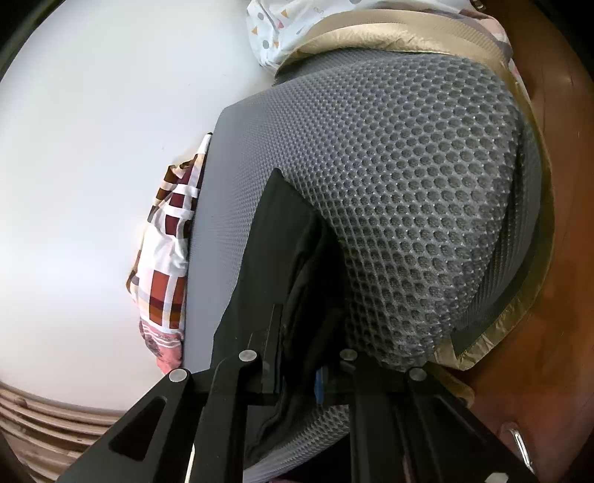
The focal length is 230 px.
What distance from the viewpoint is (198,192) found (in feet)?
1.709

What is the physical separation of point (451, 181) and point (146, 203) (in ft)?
2.429

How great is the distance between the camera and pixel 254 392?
0.211 ft

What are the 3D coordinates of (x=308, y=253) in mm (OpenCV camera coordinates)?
(6, 1, 110)

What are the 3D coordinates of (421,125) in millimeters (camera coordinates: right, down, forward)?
(55, -55, 77)

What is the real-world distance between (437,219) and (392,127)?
50mm

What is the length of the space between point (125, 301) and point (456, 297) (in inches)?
36.98

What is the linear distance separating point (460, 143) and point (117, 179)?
0.763m

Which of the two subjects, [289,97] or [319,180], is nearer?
[319,180]

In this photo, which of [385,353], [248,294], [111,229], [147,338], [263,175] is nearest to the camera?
[385,353]

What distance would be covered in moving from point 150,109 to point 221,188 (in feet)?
1.484

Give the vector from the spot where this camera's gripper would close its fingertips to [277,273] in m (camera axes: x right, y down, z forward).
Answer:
(-0.012, -0.023, 0.006)

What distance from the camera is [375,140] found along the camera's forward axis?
3.91 inches

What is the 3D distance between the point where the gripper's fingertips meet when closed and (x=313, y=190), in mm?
75

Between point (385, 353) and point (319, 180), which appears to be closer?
point (385, 353)

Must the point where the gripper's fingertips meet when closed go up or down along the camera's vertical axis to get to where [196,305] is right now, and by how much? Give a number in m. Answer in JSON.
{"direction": "down", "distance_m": 0.079}

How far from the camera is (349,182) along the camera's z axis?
0.370 feet

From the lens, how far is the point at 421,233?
0.080 meters

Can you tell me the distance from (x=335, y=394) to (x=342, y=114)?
142 mm

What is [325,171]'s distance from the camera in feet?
0.424

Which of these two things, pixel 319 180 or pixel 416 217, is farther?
pixel 319 180

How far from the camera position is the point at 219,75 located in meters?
0.500

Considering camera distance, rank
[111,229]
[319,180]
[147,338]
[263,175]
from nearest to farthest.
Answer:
[319,180] → [263,175] → [111,229] → [147,338]

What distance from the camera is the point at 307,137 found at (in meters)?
0.146

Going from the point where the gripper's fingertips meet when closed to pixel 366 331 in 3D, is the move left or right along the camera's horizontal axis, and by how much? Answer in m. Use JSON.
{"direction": "right", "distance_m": 0.032}

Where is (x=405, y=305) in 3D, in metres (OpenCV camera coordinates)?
(0.044, 0.022, 0.083)

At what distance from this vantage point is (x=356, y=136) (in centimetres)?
10.9
